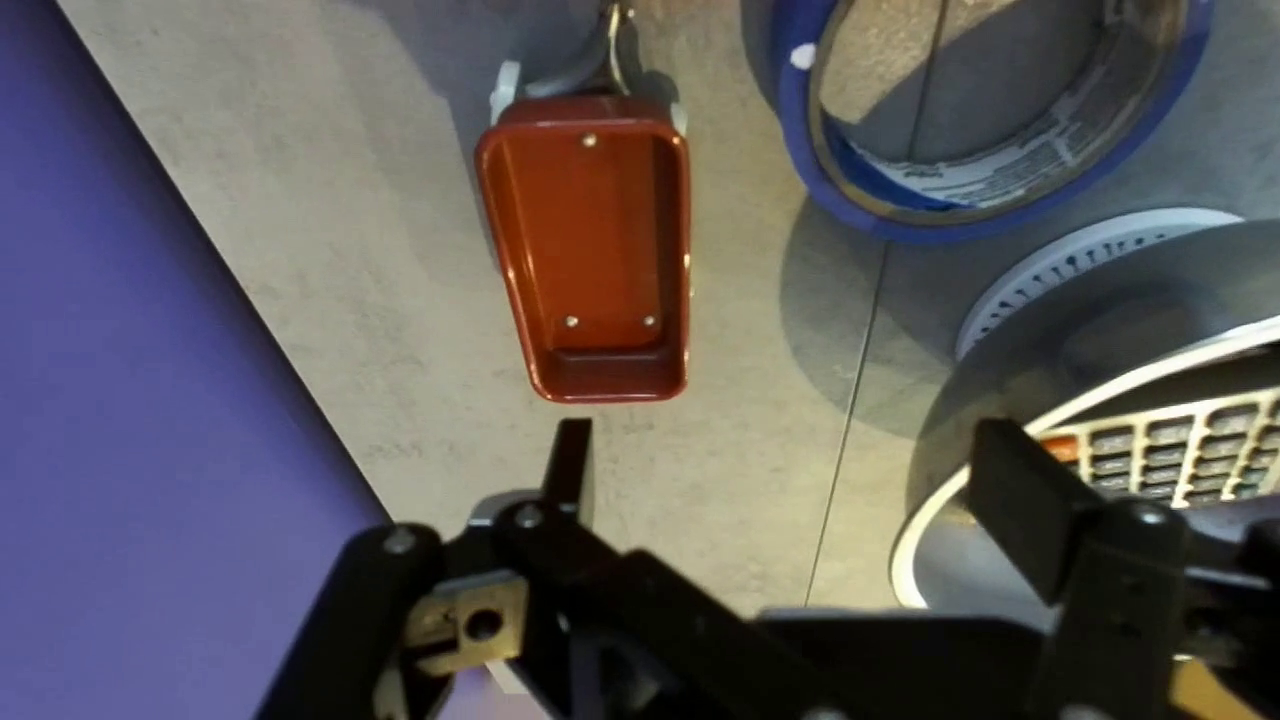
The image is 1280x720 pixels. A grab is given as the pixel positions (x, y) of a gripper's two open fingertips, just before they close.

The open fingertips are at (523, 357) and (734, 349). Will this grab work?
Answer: No

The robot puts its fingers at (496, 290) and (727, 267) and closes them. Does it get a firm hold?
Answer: Yes

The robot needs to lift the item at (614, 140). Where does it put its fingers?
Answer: [[483, 225], [723, 220]]

